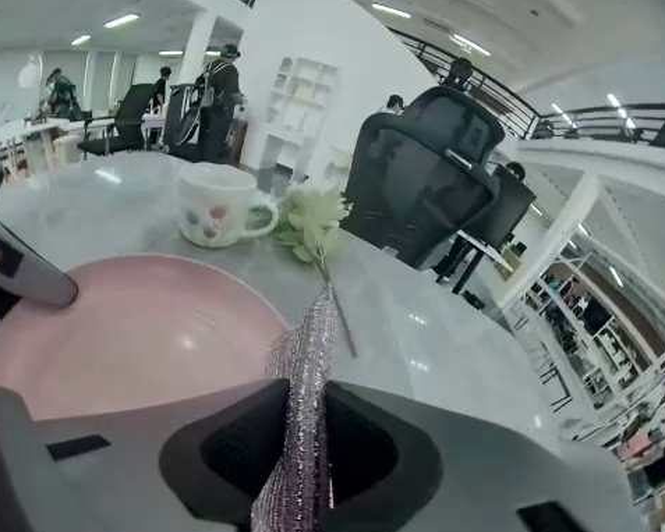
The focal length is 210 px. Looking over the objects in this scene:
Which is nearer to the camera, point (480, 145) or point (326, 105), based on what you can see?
point (480, 145)

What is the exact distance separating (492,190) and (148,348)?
34.55 inches

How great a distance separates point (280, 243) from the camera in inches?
11.83

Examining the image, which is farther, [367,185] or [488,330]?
[367,185]

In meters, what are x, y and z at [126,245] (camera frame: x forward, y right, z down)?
(0.189, -0.251, -0.029)

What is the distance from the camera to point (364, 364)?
211 mm

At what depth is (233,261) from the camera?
0.251 meters

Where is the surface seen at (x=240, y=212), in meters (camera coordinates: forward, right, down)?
(0.242, -0.112, -0.068)

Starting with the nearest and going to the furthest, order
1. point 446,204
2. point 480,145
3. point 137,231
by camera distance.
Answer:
1. point 137,231
2. point 480,145
3. point 446,204

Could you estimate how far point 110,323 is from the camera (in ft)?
0.385

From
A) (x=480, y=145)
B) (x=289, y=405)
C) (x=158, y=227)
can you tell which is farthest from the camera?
(x=480, y=145)

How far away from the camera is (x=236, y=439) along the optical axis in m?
0.054

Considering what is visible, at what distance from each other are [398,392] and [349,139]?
3569 millimetres

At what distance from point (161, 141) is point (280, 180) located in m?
2.027

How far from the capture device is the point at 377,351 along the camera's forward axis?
0.762ft

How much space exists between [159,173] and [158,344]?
0.447 metres

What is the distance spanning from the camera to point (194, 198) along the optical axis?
0.204 m

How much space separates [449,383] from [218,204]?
35.7cm

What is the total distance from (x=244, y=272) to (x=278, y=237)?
9.6 cm

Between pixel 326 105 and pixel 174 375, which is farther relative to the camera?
pixel 326 105

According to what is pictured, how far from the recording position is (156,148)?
7.835ft

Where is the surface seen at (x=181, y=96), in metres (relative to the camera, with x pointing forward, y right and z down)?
(2.064, -2.002, -2.425)

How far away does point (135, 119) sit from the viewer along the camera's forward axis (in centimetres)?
119.4
